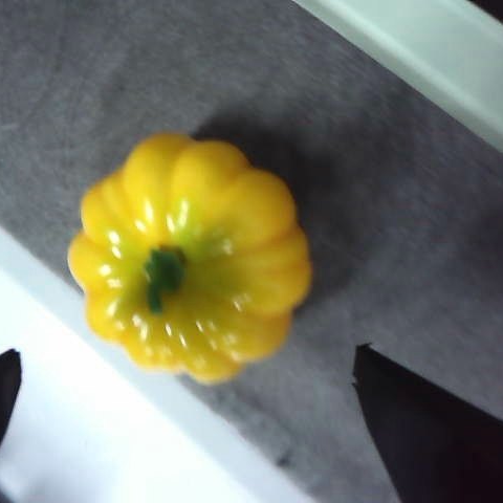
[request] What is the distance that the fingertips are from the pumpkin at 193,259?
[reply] approx. 31 mm
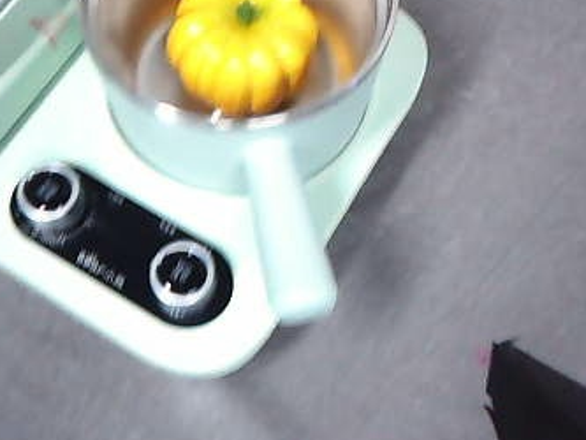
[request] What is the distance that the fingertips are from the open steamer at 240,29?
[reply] approx. 307 mm
